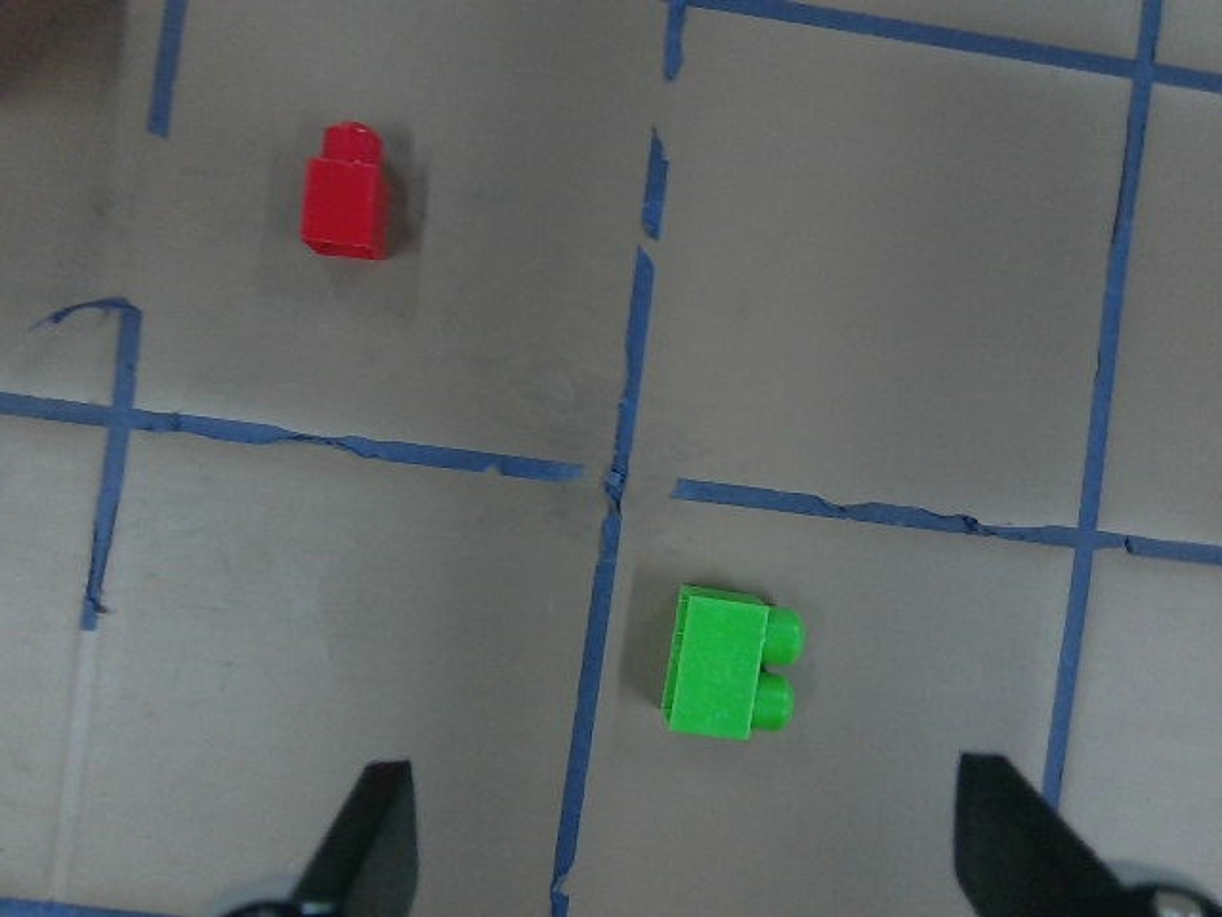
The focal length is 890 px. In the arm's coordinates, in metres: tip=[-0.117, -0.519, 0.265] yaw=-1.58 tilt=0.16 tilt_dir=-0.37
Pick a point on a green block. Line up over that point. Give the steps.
Green block: at (718, 692)
Spot straight below the gripper: (610, 601)
Error right in the picture ≈ 0.046 m
Error up in the picture ≈ -0.040 m
Picture right, in the arm's axes = (cos(yaw), sin(yaw)) = (cos(-1.58), sin(-1.58)) = (-0.009, -1.000)
Picture up, in the arm's axes = (-sin(yaw), cos(yaw)) = (1.000, -0.009)
Move = error right × picture right + error up × picture up = 0.046 × (-0.009, -1.000) + (-0.040) × (1.000, -0.009) = (-0.040, -0.046) m
New position = tip + move = (-0.117, -0.519) + (-0.040, -0.046) = (-0.157, -0.565) m
Length of the move = √((-0.040)² + (-0.046)²) = 0.061 m
Lined up to begin with (within 0.02 m)? 0.061 ≥ 0.02, so no
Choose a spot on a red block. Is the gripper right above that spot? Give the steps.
Red block: at (346, 209)
Spot straight below the gripper: (610, 601)
Error right in the picture ≈ -0.115 m
Error up in the picture ≈ 0.182 m
Picture right, in the arm's axes = (cos(yaw), sin(yaw)) = (cos(-1.58), sin(-1.58)) = (-0.009, -1.000)
Picture up, in the arm's axes = (-sin(yaw), cos(yaw)) = (1.000, -0.009)
Move = error right × picture right + error up × picture up = -0.115 × (-0.009, -1.000) + 0.182 × (1.000, -0.009) = (0.183, 0.113) m
New position = tip + move = (-0.117, -0.519) + (0.183, 0.113) = (0.066, -0.406) m
Length of the move = √(0.183² + 0.113²) = 0.215 m
Lined up (within 0.02 m)? 0.215 ≥ 0.02, so no
